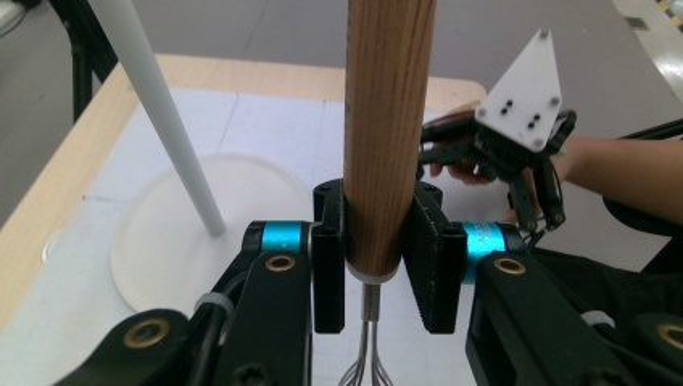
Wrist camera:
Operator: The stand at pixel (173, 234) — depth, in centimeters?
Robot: 35.8 cm
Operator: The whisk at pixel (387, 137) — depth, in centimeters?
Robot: 7.8 cm
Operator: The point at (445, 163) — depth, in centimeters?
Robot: 32.7 cm
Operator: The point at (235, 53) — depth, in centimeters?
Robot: 146.7 cm
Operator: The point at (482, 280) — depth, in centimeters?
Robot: 6.9 cm
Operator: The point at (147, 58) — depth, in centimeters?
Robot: 19.8 cm
